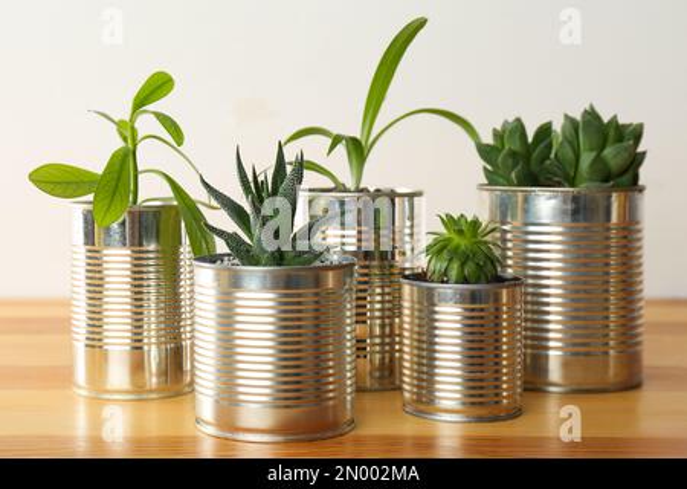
Judging from the image, the green leaf at (387, 75) is about 3 inches long.
Straight-line distance, the metal can rim at (562, 190) to the green leaf at (387, 75): 5 inches.
A ruler laid along the ribbed metal can at (576, 283) would read about 5 inches.
